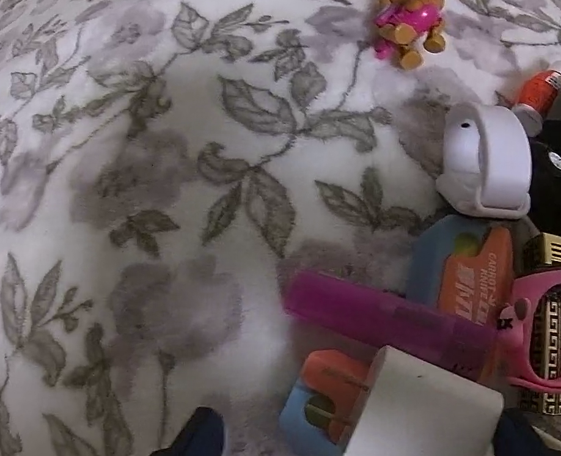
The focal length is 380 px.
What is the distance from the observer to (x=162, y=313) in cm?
15.8

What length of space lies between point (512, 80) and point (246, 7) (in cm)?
17.7

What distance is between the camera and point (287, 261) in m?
0.159

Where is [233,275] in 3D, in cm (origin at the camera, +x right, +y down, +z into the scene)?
(-2.0, 2.0, 16.0)

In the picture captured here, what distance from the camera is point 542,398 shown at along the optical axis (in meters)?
0.110

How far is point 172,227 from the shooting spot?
6.76 inches

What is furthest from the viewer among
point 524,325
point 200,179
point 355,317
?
point 200,179

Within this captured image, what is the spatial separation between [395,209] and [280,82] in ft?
0.312

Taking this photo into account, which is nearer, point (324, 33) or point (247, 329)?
point (247, 329)

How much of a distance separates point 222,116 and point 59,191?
0.332 ft

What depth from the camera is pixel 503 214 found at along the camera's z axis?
0.124 m

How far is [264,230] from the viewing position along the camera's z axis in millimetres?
166

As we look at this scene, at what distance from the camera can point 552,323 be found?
119mm

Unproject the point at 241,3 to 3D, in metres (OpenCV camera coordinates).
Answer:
(-0.034, -0.158, 0.228)

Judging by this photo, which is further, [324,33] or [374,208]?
[324,33]

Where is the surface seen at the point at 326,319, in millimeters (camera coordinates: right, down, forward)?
(17, 34, 137)

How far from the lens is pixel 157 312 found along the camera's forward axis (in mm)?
158

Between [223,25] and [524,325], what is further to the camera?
[223,25]

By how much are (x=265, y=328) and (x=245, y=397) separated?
30 millimetres

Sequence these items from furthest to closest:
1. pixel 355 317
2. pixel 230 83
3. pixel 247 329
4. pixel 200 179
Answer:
pixel 230 83 > pixel 200 179 > pixel 247 329 > pixel 355 317

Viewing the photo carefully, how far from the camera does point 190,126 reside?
0.192 m

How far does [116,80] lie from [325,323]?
7.84 inches

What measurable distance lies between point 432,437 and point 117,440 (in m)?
0.136
